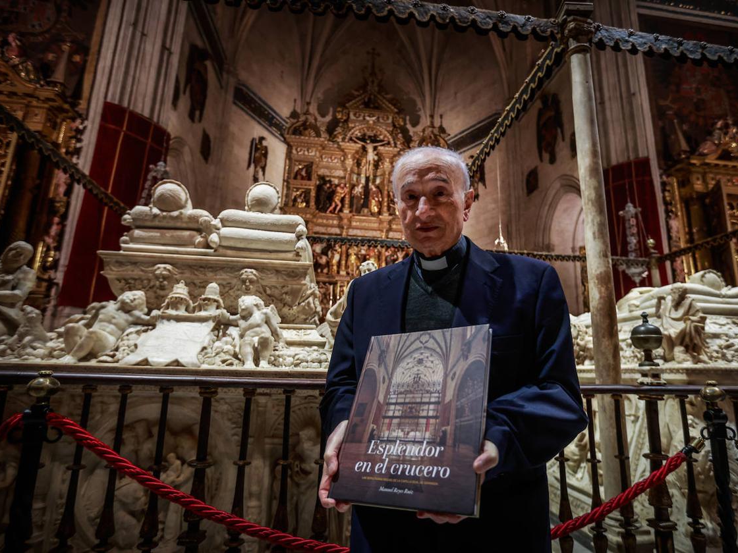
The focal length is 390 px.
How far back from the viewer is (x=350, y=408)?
40.0 inches

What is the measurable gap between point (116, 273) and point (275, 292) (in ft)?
5.02

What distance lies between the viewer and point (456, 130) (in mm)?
16942

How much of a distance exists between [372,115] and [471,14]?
45.8 ft

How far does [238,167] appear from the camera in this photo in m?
13.6

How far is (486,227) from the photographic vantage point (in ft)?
47.7

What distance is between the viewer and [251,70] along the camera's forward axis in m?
14.8

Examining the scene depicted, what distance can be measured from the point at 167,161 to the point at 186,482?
863 cm

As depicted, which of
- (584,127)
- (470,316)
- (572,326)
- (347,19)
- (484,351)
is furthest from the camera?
(347,19)

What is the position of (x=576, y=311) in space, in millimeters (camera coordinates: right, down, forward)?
(6151, 1043, 11356)

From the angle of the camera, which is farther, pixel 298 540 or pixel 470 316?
pixel 298 540

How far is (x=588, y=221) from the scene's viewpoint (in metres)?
3.24

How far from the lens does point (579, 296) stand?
11.4 m

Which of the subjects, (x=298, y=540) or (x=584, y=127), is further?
(x=584, y=127)

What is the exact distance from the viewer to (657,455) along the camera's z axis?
1.82 metres

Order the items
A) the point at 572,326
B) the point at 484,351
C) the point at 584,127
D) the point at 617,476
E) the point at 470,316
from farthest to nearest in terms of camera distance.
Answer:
the point at 572,326
the point at 584,127
the point at 617,476
the point at 470,316
the point at 484,351

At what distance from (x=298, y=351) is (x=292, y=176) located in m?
12.9

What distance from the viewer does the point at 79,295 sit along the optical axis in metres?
6.75

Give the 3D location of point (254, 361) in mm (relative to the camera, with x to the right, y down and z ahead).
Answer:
(-904, 666, 3036)

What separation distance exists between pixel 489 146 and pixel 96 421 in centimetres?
477

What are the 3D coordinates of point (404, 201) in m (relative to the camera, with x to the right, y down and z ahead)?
(0.11, -0.22, 1.14)

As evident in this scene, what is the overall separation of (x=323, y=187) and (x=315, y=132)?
93.5 inches

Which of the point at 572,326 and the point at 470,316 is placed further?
the point at 572,326
